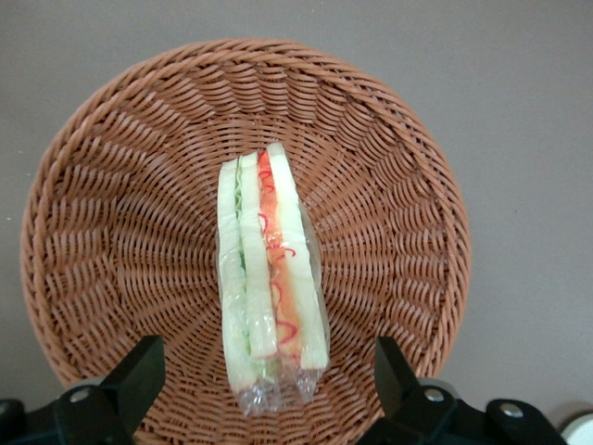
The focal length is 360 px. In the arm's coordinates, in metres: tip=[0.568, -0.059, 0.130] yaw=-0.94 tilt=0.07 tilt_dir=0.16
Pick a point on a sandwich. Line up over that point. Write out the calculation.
Sandwich: at (271, 277)
Where the gripper would land: (272, 339)
Error right in the picture ≈ -0.002 m
Error up in the picture ≈ 0.025 m
Picture right, in the arm's axes = (cos(yaw), sin(yaw)) = (cos(-0.94), sin(-0.94)) = (0.590, -0.808)
Picture up, in the arm's axes = (-sin(yaw), cos(yaw)) = (0.808, 0.590)
Move = error right × picture right + error up × picture up = -0.002 × (0.590, -0.808) + 0.025 × (0.808, 0.590) = (0.019, 0.016) m
New position = tip + move = (0.568, -0.059) + (0.019, 0.016) = (0.587, -0.043) m
Length of the move = √(0.019² + 0.016²) = 0.025 m
Lined up to begin with (within 0.02 m)? 0.025 ≥ 0.02, so no
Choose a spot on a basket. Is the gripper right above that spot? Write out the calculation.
Basket: at (111, 232)
Where the gripper would land: (272, 339)
Error right in the picture ≈ -0.126 m
Error up in the picture ≈ 0.039 m
Picture right, in the arm's axes = (cos(yaw), sin(yaw)) = (cos(-0.94), sin(-0.94)) = (0.590, -0.808)
Picture up, in the arm's axes = (-sin(yaw), cos(yaw)) = (0.808, 0.590)
Move = error right × picture right + error up × picture up = -0.126 × (0.590, -0.808) + 0.039 × (0.808, 0.590) = (-0.043, 0.125) m
New position = tip + move = (0.568, -0.059) + (-0.043, 0.125) = (0.525, 0.066) m
Length of the move = √((-0.043)² + 0.125²) = 0.132 m
Lined up (within 0.02 m)? 0.132 ≥ 0.02, so no
